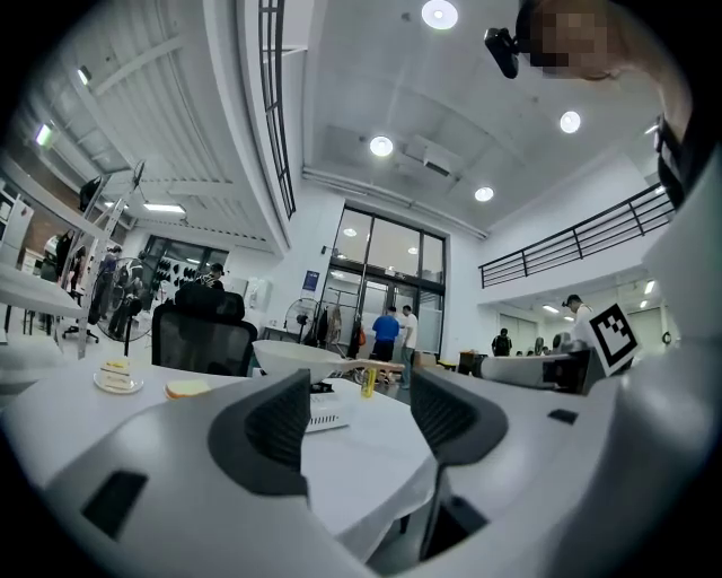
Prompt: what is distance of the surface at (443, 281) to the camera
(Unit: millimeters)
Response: 4883 mm.

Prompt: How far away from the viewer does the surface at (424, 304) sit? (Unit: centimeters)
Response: 458.9 cm.

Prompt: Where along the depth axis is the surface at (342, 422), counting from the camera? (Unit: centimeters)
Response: 40.6 cm.

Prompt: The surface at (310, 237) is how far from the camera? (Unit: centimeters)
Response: 390.4 cm.

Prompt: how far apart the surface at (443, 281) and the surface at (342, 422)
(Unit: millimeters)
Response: 5172 mm.

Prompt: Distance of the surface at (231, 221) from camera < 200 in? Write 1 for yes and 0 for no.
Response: 1

